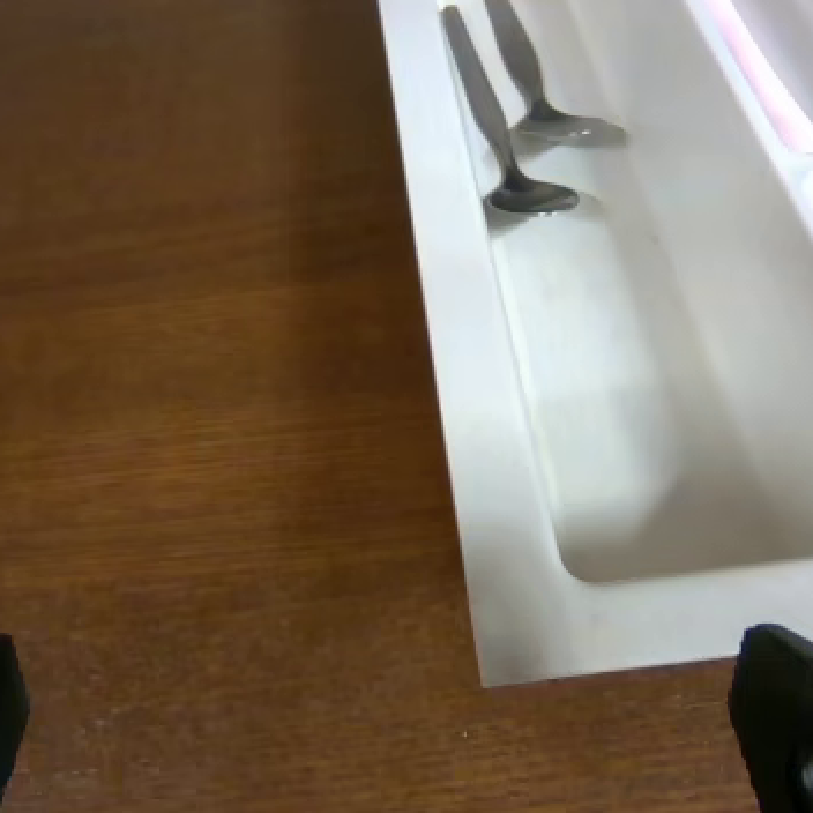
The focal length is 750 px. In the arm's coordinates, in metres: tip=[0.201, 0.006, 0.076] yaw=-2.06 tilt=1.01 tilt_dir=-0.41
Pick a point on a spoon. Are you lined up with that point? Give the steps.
Spoon: at (532, 197)
Where the gripper would land, going straight down: (424, 754)
Gap right in the image ≈ 0.039 m
Gap up in the image ≈ 0.167 m
Image right, in the arm's axes = (cos(yaw), sin(yaw)) = (cos(-2.06), sin(-2.06)) = (-0.470, -0.883)
Image up, in the arm's axes = (-sin(yaw), cos(yaw)) = (0.883, -0.470)
Move = gap right × image right + gap up × image up = 0.039 × (-0.470, -0.883) + 0.167 × (0.883, -0.470) = (0.129, -0.113) m
Goal = tip + move = (0.201, 0.006) + (0.129, -0.113) = (0.330, -0.107) m
Length of the move = √(0.129² + (-0.113)²) = 0.171 m
Lined up (within 0.02 m)? 0.171 ≥ 0.02, so no
